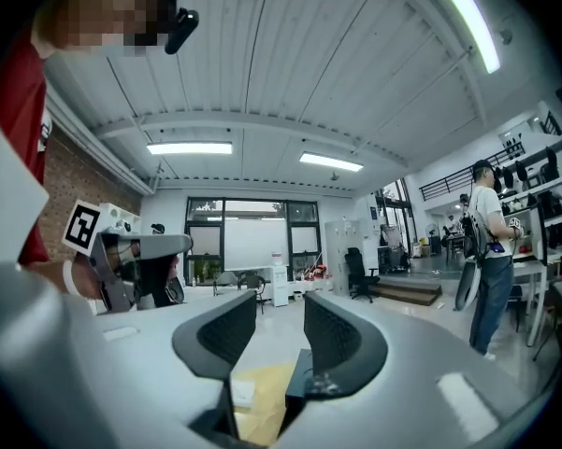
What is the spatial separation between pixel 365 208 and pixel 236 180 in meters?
3.864

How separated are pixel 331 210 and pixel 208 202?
3215 mm

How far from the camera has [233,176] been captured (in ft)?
9.614

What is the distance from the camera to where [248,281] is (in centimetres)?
264.7

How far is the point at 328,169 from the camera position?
279.1 cm

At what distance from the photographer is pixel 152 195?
2597 millimetres

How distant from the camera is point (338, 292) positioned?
113.28 inches

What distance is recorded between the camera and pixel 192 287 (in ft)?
8.542

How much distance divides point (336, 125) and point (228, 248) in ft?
10.425

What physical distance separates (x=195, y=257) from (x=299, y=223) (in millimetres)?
2696

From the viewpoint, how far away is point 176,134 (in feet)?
5.041

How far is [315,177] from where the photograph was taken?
3.164 metres

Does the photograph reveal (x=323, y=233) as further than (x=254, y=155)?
Yes

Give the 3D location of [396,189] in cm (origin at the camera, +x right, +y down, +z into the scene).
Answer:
(474.9, -143.7, 471.2)

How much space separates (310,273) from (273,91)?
3.487 m

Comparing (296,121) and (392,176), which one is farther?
(392,176)

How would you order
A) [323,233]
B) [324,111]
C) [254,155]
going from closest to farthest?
1. [324,111]
2. [254,155]
3. [323,233]

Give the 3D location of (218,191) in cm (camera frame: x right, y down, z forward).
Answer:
(-151.3, -78.9, 317.1)

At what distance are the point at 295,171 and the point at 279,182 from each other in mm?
601

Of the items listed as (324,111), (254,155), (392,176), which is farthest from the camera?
(392,176)

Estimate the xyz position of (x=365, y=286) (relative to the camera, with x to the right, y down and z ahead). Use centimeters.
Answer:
(174.8, 128.8, 254.5)

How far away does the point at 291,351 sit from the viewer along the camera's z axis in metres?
1.169
